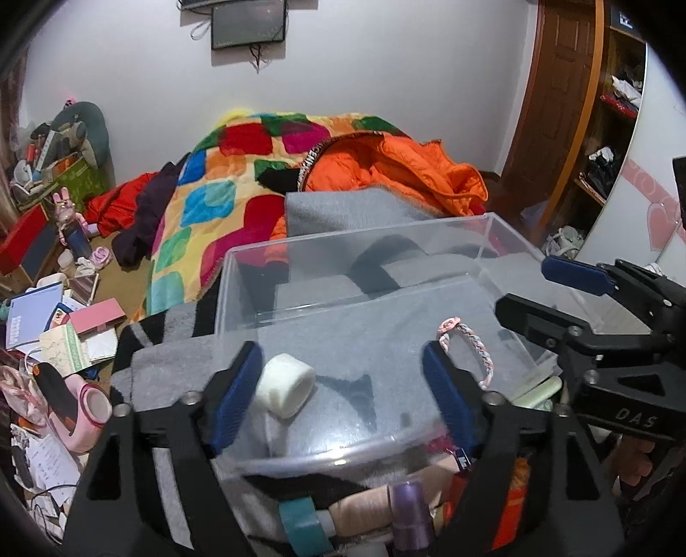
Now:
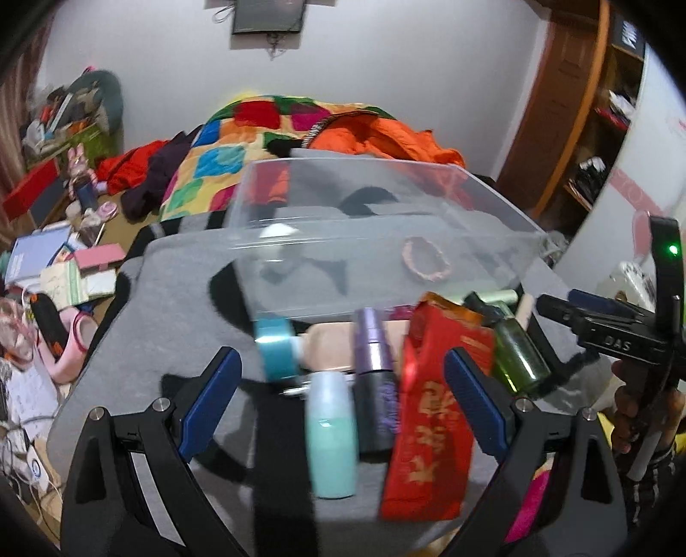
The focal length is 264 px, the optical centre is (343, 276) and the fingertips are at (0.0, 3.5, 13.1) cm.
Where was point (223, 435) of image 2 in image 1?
out of view
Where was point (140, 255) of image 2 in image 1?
[128, 366]
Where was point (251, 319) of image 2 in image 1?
[267, 474]
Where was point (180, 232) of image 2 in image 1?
[165, 337]
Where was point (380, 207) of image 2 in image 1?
[400, 269]
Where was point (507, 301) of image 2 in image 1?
[551, 395]
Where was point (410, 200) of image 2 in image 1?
[436, 254]
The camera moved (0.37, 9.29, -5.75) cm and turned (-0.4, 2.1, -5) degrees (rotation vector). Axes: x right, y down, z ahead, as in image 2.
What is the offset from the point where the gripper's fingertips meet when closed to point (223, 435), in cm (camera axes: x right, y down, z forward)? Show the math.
In image 1: out of view, so can't triangulate
Depth ≈ 11.9 cm
Right of the camera ≈ -6.8 cm
Down from the camera ≈ 9.1 cm
From the fingertips = (right, down, depth) - fingertips = (-6.8, 9.1, 11.9) - (0.0, 3.5, 13.1) = (-6.8, 5.6, -1.2) cm
If I closed now, would that point be between the fingertips? no
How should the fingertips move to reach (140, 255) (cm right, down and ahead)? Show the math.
In image 1: (128, 366)
Lens distortion: too large to triangulate
Depth ≈ 23.1 cm
Right of the camera ≈ -22.7 cm
Down from the camera ≈ -2.4 cm
From the fingertips = (right, down, depth) - fingertips = (-22.7, -2.4, 23.1) - (0.0, 3.5, 13.1) = (-22.7, -5.9, 10.0) cm
If I closed now, would that point be between the fingertips? no
